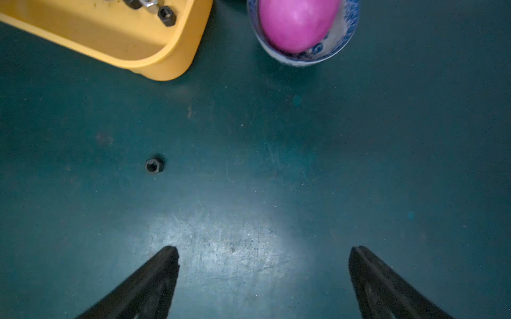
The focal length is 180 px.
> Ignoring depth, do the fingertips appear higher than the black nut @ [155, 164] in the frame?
no
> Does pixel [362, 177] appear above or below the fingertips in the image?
above
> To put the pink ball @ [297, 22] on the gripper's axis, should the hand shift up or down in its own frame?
up
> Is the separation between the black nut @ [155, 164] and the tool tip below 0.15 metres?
no
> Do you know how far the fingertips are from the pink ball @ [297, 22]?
7.7 inches
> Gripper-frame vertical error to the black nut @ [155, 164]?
0.9 inches down
